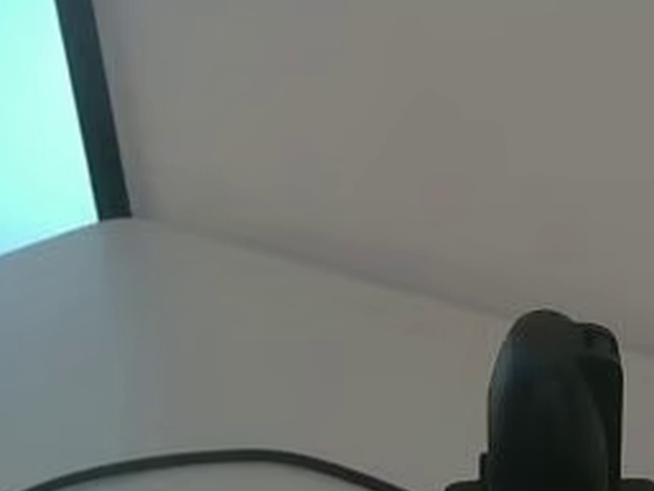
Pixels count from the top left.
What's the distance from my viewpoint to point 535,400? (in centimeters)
Point 535,400 is at a depth of 14.6 centimeters.
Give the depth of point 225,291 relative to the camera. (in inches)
The range from the camera to point 225,291 is 23.6 inches.
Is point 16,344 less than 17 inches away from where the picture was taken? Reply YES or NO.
NO
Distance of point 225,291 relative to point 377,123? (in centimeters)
Measured in 3D, the distance from point 377,123 to point 225,291 is 13.3 centimeters.
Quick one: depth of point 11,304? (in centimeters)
The z-distance from the camera to point 11,304 is 62.2 centimeters.
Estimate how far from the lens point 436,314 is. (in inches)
In this image, the depth of point 436,314 is roughly 21.0 inches.
